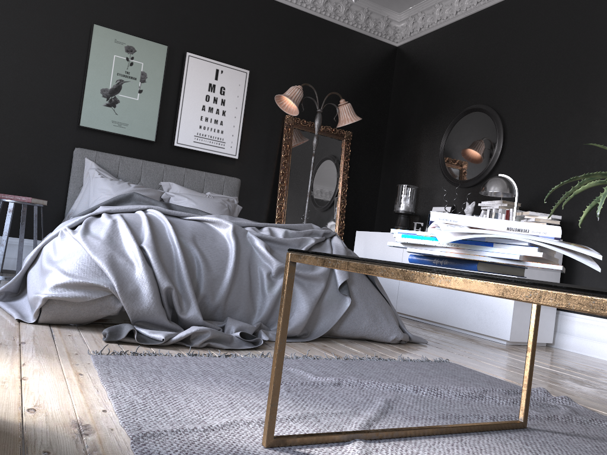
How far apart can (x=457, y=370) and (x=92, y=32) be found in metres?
4.78

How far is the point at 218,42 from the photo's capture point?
19.8 ft

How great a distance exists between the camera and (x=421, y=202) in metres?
6.43

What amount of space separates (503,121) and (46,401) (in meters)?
5.11

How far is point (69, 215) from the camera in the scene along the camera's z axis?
5.03 metres

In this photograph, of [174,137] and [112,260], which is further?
[174,137]

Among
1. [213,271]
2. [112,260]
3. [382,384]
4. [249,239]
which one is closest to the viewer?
[382,384]

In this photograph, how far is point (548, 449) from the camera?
5.80ft

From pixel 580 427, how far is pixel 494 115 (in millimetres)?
4091

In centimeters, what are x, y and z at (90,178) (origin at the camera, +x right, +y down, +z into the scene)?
(-207, -58, 513)

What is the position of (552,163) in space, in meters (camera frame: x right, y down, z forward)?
(2.32, -0.70, 4.91)

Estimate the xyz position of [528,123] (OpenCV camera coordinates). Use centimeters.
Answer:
(223, -113, 520)

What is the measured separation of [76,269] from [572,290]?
2.62 metres

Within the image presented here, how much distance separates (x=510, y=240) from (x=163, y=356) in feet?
5.75

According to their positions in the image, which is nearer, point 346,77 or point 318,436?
point 318,436

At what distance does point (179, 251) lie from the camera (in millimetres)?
3043

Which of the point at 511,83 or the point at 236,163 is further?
the point at 236,163

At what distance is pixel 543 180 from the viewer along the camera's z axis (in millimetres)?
4969

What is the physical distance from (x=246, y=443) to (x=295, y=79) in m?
5.67

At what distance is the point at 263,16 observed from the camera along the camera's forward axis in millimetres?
6296

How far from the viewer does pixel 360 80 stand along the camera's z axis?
23.0 feet

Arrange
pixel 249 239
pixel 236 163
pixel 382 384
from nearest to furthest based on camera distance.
pixel 382 384 < pixel 249 239 < pixel 236 163

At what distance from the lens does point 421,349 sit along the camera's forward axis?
141 inches
